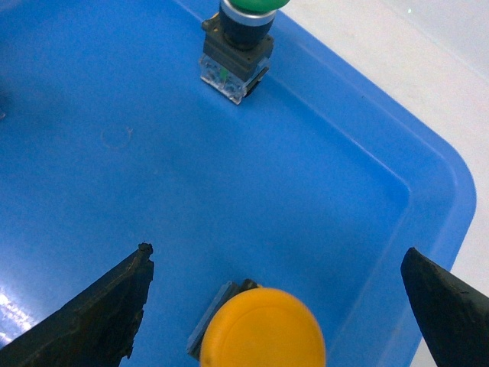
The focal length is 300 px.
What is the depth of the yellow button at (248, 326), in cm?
9.5
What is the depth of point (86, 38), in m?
0.20
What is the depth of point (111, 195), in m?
0.17
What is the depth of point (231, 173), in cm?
18.8
